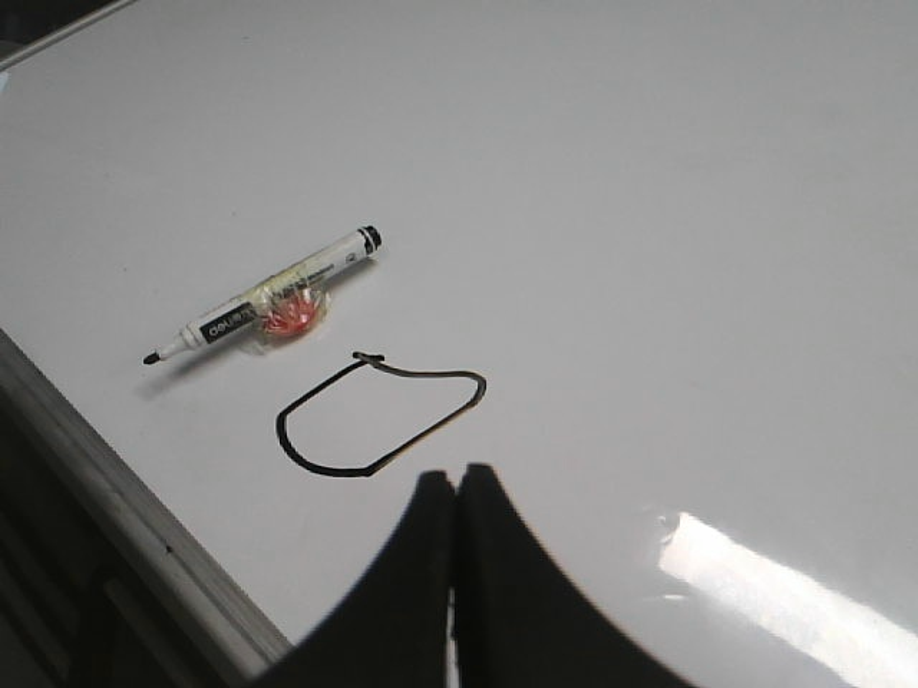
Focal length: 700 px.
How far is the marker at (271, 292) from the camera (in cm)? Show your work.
Actual size ≈ 13.9 cm
Opposite edges: (146, 363), (379, 233)
Apparent size = √((379 − 146)² + (363 − 233)²) = 267 px
Distance = focal length × actual size / apparent size = 700 × 13.9 / 267 = 36.4 cm
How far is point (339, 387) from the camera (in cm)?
35.6
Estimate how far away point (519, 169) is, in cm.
44.7
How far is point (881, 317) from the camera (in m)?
0.34
